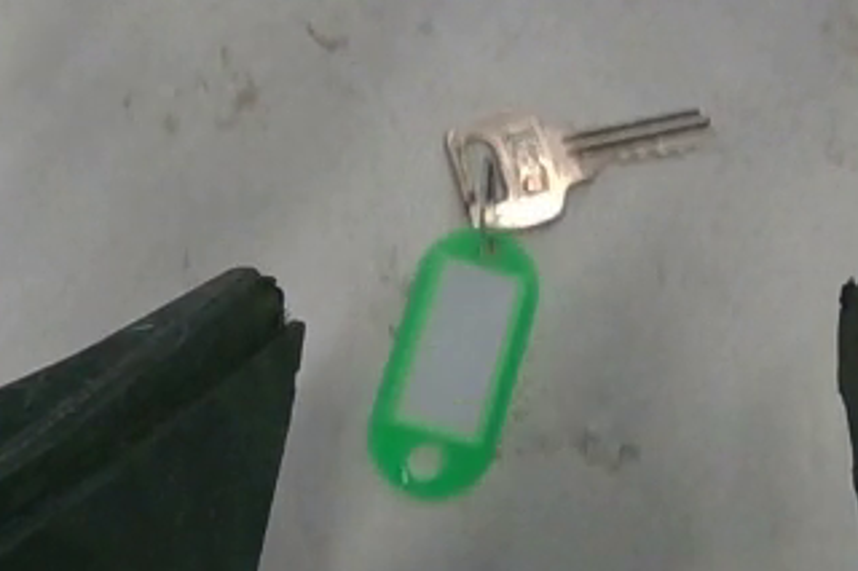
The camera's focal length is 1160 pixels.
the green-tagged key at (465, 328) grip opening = 22 mm
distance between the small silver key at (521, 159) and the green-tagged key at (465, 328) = 35 mm
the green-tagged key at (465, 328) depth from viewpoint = 208 mm
